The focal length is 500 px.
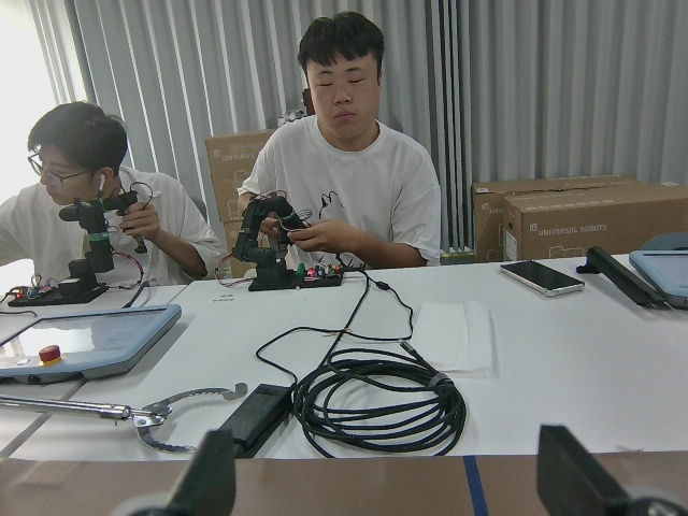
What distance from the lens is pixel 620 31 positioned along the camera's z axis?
9.264 feet

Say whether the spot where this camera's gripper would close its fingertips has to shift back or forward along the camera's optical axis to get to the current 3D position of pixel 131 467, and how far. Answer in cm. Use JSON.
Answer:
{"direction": "forward", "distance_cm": 29.5}

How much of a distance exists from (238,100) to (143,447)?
9.202ft

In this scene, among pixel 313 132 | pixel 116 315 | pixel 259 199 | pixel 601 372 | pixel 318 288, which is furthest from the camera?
pixel 313 132

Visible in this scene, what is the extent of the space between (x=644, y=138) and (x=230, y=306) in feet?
9.728

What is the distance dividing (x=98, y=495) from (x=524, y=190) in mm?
2791

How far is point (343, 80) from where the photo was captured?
1.091 metres

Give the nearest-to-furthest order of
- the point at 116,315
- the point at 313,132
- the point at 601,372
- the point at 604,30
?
the point at 601,372 → the point at 116,315 → the point at 313,132 → the point at 604,30

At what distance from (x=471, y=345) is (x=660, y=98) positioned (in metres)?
2.933

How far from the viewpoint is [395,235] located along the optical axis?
1390 millimetres

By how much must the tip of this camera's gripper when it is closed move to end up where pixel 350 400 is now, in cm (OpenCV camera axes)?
(-0.6, 12.6, 48.5)

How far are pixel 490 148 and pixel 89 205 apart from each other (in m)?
2.570

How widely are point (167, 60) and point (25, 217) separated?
214.8 cm

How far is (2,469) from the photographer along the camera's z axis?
1.530 ft

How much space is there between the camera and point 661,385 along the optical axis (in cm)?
61.1

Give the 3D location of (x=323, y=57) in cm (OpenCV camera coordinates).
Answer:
(-5.0, -43.0, 107.2)

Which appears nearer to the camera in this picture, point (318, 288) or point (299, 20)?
point (318, 288)

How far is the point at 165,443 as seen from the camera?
23.51 inches

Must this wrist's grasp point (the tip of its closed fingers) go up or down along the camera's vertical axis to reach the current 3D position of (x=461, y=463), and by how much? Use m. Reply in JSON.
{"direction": "down", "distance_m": 0.115}

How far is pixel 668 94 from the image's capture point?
2.902 meters

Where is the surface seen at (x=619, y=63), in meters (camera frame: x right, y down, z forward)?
(1.581, -1.123, 2.879)

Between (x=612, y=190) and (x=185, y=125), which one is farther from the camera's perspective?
(x=185, y=125)

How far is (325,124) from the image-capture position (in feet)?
4.043

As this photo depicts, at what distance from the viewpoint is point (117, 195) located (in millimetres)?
1162

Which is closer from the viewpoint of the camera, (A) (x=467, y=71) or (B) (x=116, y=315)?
(B) (x=116, y=315)

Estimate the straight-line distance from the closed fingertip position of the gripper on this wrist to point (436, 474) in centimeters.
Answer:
28.5

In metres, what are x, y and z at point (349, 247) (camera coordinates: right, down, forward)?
(0.009, -0.027, 1.308)
